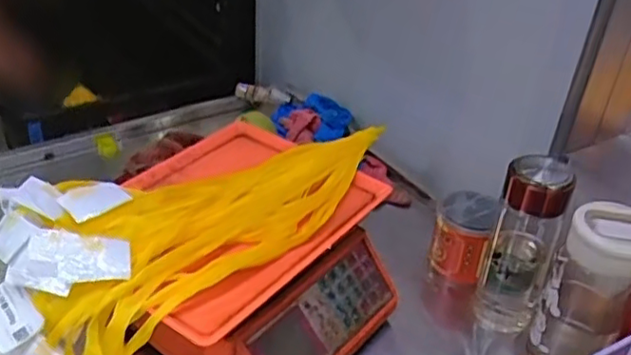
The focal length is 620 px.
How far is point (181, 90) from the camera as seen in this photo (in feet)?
4.70

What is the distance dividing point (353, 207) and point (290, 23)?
737 millimetres

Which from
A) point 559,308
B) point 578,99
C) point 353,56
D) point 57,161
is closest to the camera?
point 559,308

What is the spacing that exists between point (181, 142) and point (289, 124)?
19.8 cm

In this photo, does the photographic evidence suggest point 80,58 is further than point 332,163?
Yes

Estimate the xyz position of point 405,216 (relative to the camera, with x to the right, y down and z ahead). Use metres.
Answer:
(0.128, 0.056, 0.893)

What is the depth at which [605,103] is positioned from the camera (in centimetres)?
78.2

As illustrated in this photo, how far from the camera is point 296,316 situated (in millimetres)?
619

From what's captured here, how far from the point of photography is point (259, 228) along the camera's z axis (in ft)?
2.10

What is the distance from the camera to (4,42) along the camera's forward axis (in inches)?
60.47

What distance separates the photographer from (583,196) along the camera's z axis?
0.63 m

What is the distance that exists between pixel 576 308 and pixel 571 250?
8.1 cm

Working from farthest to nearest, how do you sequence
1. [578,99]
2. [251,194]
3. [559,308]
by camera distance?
[578,99] > [251,194] > [559,308]

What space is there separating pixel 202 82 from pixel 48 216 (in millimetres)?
834

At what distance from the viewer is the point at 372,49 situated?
45.46 inches

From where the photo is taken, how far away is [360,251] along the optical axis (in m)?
0.70

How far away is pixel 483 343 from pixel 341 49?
69.5 centimetres

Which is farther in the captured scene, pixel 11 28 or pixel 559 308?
pixel 11 28

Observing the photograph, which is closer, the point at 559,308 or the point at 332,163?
the point at 559,308

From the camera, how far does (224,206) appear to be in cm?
66.6

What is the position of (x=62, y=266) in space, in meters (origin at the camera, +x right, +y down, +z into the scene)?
(-0.221, 0.078, 0.544)

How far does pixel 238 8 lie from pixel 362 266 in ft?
2.96

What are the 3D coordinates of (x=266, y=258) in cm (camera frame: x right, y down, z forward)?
(-4.8, 7.9, 61.1)
